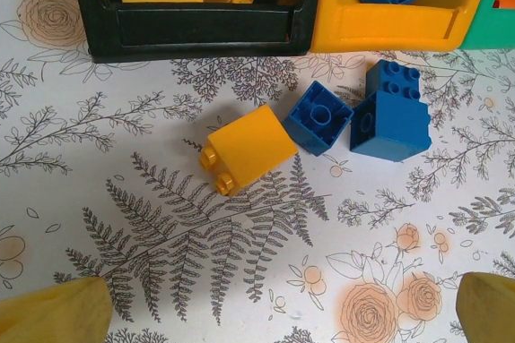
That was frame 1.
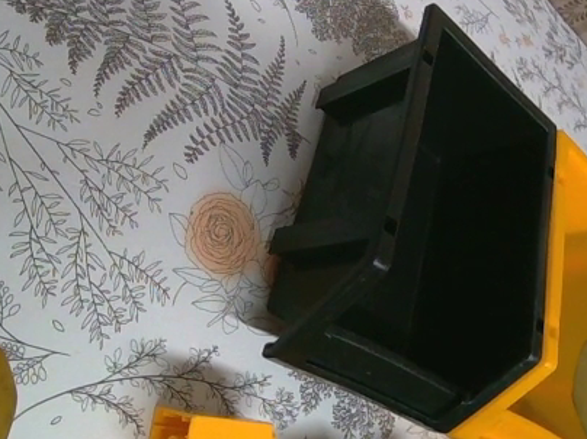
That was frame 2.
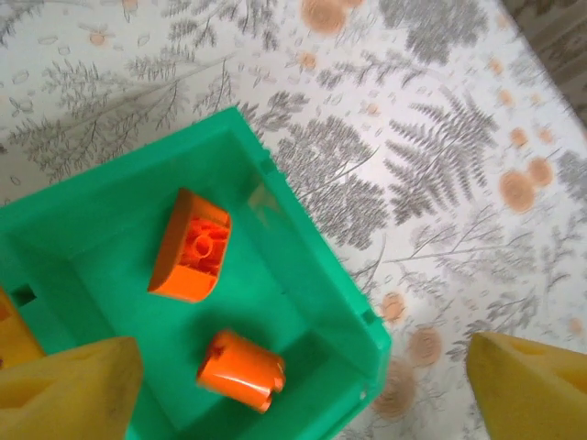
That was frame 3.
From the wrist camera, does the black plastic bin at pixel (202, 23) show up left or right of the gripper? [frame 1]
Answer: The side of the gripper that the black plastic bin at pixel (202, 23) is on is the left.
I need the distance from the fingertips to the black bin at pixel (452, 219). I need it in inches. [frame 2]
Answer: The distance separating the black bin at pixel (452, 219) from the fingertips is 10.8 in.
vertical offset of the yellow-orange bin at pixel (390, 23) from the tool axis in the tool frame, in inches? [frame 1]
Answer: From the hand camera's perspective, the yellow-orange bin at pixel (390, 23) is offset from the gripper centerline by 2.2 in up.
